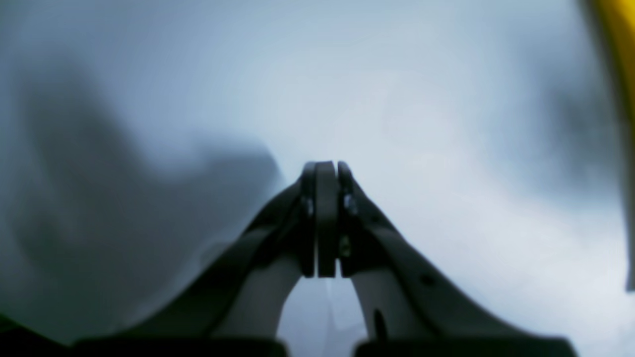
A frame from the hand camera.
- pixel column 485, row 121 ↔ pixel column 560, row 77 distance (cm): 4.4
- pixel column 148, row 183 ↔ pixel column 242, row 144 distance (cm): 7.2
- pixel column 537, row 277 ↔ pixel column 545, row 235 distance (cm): 2.2
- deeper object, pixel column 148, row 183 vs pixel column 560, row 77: pixel column 148, row 183
